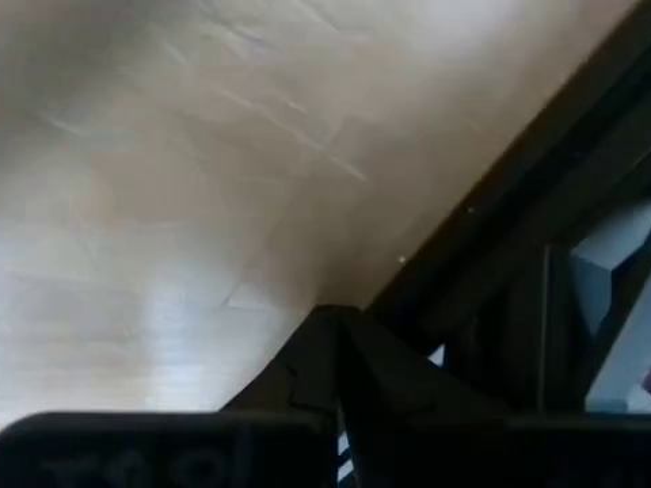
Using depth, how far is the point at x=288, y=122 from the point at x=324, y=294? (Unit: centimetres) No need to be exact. 5
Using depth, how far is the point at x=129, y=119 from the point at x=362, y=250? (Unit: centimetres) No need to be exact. 5
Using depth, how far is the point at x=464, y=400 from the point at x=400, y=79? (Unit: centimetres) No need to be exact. 5
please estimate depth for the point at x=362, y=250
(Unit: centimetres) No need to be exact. 10
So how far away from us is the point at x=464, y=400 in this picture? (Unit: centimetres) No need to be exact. 6
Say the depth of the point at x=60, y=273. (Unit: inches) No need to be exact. 3
